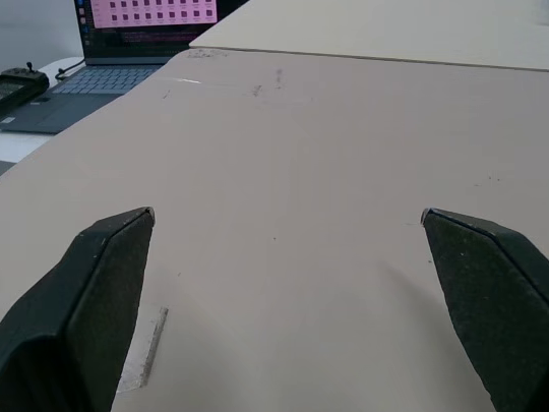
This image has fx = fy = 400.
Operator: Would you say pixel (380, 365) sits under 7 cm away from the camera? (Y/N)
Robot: N.
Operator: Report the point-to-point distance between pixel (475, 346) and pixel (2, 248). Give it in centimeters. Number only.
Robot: 15.8
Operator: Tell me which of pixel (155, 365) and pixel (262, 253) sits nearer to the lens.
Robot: pixel (155, 365)
